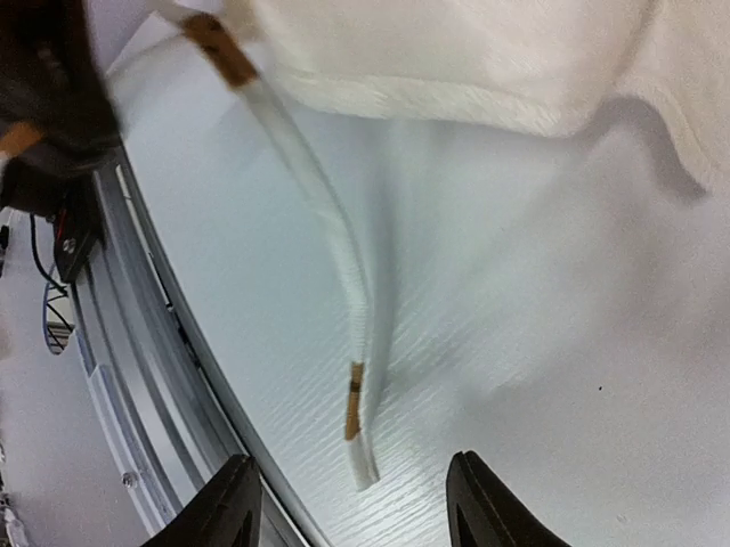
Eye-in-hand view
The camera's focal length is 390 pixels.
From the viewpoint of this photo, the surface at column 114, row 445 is 21.5 cm away.
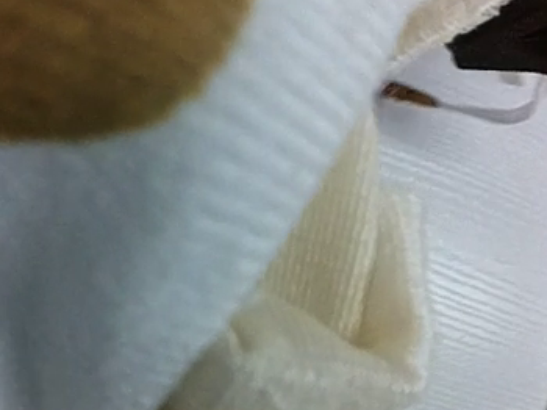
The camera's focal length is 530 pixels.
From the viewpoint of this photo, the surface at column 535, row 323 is 28.1 cm away.
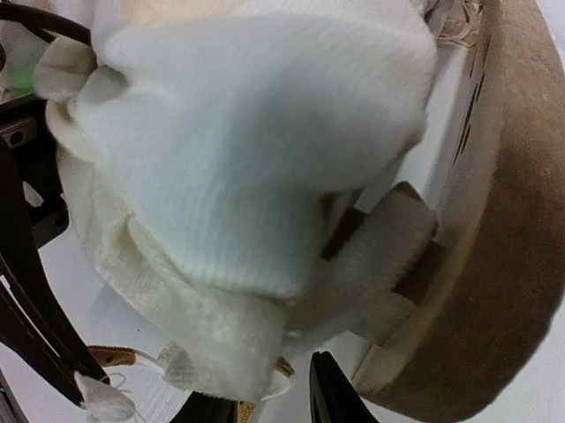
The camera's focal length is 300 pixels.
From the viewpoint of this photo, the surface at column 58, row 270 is 21.9 cm away.
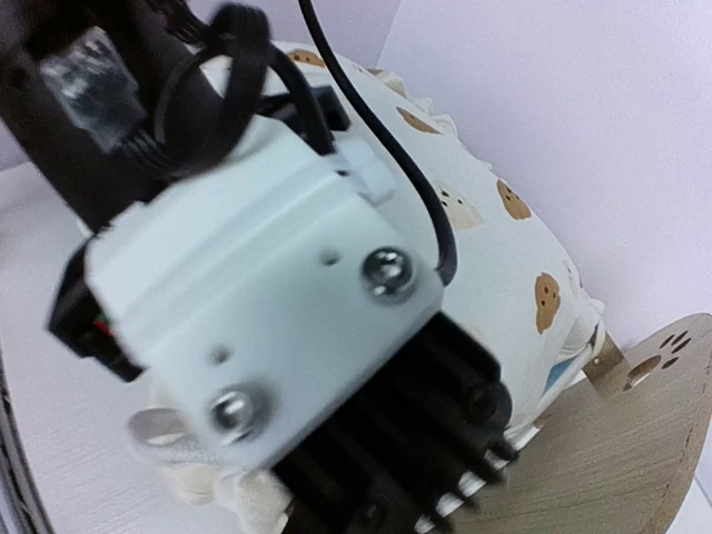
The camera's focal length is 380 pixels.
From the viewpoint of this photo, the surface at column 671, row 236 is 40.5 cm away.
